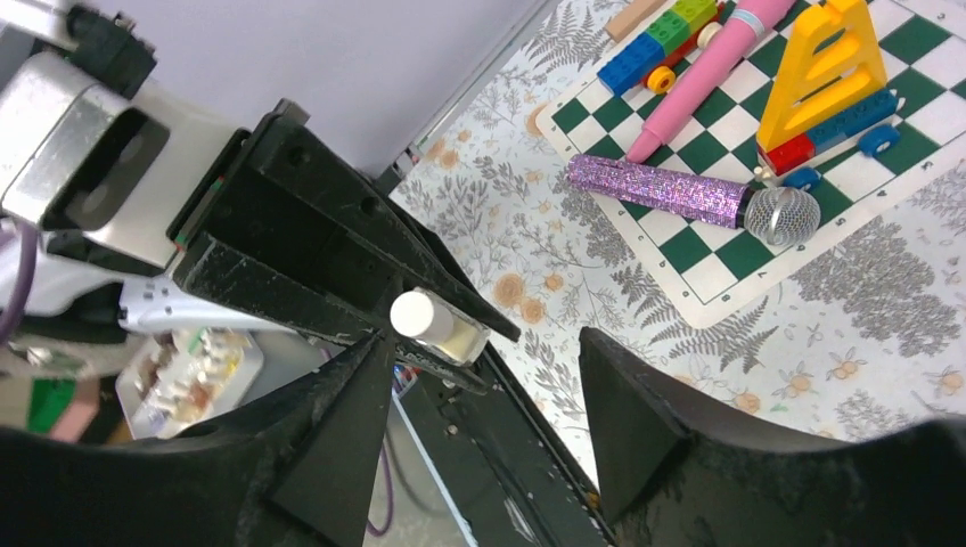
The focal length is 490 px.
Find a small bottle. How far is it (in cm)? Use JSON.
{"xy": [427, 319], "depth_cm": 16.8}
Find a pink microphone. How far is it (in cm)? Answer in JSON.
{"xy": [736, 46], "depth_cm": 47.9}
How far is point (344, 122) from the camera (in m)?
0.715
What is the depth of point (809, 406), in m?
0.395
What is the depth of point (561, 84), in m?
0.614
